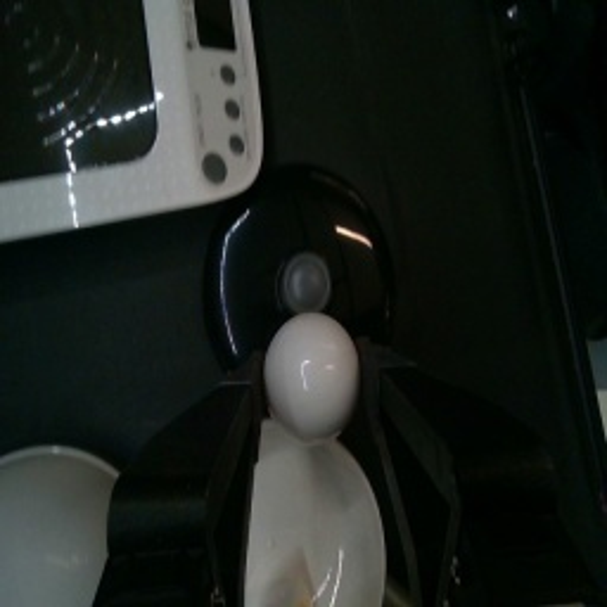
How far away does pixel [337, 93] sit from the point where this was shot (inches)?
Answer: 9.8 inches.
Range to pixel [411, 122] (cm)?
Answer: It's about 26.1 centimetres away.
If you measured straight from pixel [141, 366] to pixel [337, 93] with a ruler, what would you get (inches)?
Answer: Close to 7.1 inches.
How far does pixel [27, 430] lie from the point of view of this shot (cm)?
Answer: Around 19.7 centimetres.
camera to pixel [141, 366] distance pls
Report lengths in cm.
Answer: Pixel [141, 366] sits about 20.8 centimetres away.
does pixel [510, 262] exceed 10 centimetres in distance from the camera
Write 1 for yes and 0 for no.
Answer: 1
